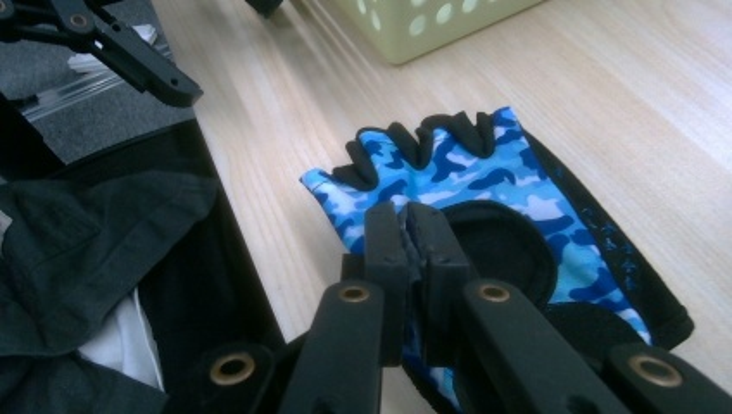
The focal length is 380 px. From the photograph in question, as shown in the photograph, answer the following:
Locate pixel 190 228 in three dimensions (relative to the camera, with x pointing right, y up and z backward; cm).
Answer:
(-12.2, -1.5, -26.3)

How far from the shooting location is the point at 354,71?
0.20 metres

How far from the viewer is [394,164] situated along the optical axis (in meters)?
0.14

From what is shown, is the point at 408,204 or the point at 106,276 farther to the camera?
the point at 106,276

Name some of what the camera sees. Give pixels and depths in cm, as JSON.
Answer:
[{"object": "glove", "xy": [520, 194], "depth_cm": 13.3}]

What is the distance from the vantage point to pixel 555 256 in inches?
4.84

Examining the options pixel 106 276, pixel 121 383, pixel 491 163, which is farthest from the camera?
pixel 106 276

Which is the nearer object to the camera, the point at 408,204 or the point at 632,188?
the point at 408,204

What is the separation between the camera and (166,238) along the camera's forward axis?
0.808 feet

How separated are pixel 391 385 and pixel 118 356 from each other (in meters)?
0.17

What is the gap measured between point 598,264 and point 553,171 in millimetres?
41

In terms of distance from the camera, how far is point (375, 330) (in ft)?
0.20

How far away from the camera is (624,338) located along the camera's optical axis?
0.09 m

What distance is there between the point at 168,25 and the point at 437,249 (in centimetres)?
23.5

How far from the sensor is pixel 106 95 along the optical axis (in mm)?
1024

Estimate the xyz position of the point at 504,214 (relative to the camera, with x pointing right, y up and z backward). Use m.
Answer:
(0.048, -0.003, -0.130)

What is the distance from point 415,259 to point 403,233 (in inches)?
0.44

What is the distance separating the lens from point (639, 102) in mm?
177
